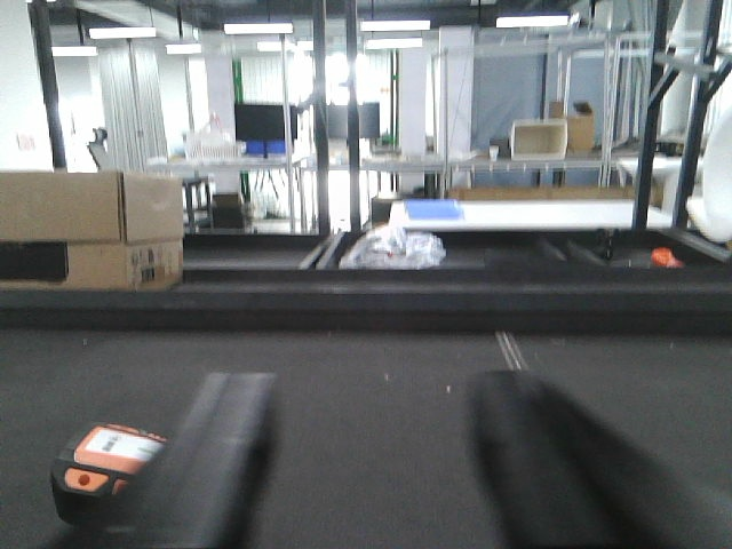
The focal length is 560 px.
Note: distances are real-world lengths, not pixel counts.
the spot at column 558, row 307 to the spot at column 380, row 416 straight line:
16.2 in
camera range to the spot at column 431, row 355:
35.9 in
Euclidean the spot at column 103, row 366–the spot at column 431, row 355:
20.3 in
the spot at column 103, row 366 observed depth:
35.6 in
dist the spot at column 355, row 515 to the spot at column 122, row 175:
28.7 in
